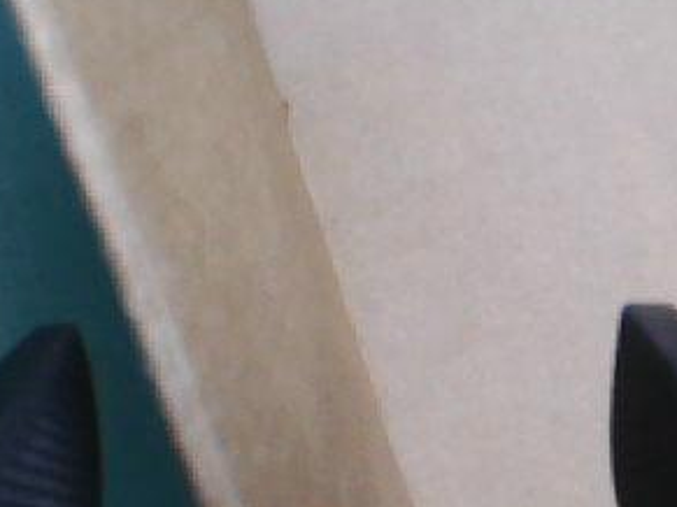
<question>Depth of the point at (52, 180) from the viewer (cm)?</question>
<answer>21.1 centimetres</answer>
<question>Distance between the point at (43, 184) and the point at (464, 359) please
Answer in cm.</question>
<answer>8.5 centimetres</answer>
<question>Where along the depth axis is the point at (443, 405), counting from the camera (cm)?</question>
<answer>22.4 centimetres</answer>
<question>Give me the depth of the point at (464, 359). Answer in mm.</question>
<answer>222 millimetres</answer>
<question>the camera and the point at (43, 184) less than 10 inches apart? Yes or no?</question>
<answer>yes</answer>
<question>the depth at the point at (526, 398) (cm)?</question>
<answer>22.4 centimetres</answer>
